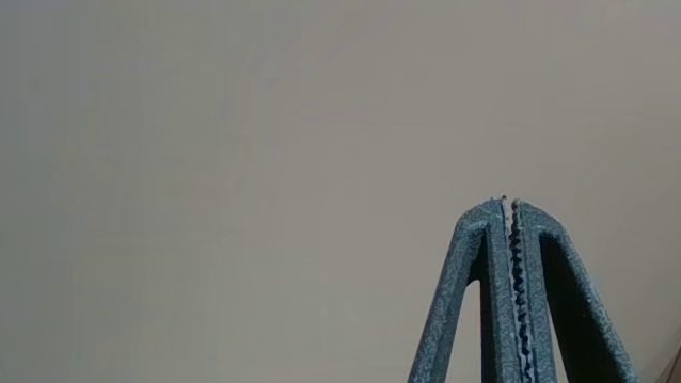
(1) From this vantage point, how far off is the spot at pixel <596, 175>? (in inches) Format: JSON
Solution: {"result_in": 27.3}
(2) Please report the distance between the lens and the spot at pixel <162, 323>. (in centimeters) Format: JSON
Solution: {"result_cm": 72.6}
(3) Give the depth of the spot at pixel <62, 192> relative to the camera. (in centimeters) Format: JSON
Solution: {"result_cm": 64.6}
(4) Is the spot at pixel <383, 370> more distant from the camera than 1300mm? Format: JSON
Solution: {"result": false}
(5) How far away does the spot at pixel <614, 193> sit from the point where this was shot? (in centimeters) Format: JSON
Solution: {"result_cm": 70.6}
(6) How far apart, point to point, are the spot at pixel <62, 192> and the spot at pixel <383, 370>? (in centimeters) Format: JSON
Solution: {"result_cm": 39.5}
